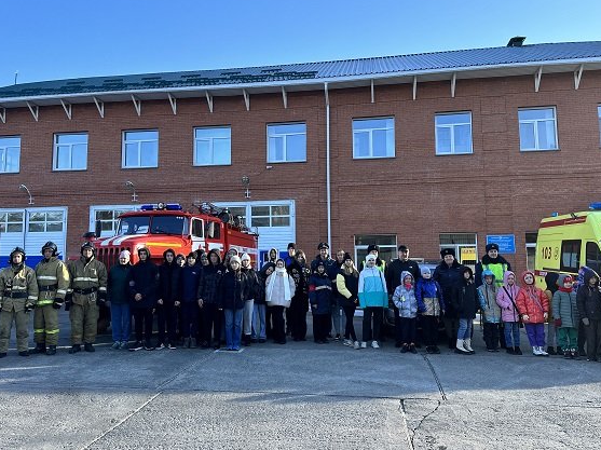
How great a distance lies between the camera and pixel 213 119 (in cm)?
1998

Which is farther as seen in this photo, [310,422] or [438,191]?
[438,191]

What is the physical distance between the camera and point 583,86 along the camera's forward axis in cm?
1825

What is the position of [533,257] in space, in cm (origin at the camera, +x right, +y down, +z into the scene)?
(834, 115, 1789)

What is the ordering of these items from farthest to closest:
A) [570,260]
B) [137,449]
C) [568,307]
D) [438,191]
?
1. [438,191]
2. [570,260]
3. [568,307]
4. [137,449]

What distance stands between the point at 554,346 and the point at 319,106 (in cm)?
1287

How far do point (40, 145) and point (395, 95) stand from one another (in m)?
15.0

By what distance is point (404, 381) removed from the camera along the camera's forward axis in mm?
6749

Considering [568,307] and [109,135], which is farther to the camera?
[109,135]

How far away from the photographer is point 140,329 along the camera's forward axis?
350 inches

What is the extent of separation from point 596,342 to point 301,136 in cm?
1338

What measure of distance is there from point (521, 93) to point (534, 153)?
2.34 metres

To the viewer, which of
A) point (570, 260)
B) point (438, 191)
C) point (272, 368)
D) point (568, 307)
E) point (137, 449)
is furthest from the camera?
point (438, 191)

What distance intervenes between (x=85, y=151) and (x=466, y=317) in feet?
57.4

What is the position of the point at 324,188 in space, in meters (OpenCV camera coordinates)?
(0.91, -1.43, 19.07)

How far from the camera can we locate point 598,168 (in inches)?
704

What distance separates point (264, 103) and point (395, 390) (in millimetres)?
15405

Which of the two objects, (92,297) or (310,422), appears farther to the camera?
(92,297)

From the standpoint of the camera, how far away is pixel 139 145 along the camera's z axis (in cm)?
2033

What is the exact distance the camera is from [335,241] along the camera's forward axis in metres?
18.8

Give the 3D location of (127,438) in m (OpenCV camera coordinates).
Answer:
(-1.59, 1.97, 4.50)

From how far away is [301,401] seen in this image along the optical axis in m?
5.75

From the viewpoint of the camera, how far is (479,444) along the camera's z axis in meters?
4.59
